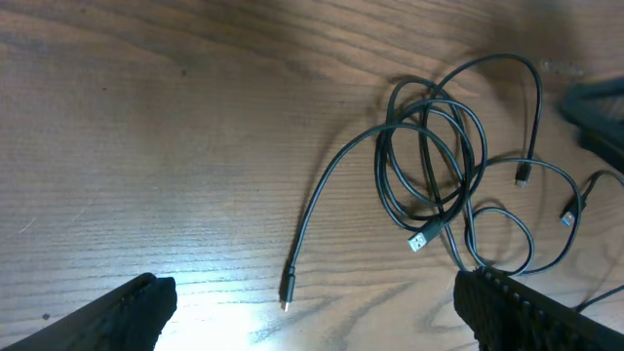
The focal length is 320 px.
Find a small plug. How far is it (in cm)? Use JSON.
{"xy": [523, 174], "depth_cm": 34.9}
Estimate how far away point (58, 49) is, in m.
0.19
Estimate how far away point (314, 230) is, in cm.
25.8
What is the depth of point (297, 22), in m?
0.25
